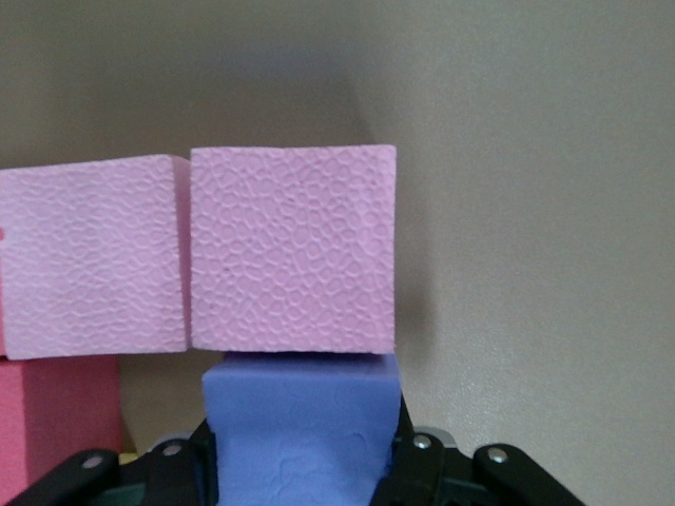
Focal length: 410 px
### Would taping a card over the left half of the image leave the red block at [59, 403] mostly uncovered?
No.

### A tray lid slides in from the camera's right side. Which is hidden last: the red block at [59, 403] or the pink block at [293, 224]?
The red block.

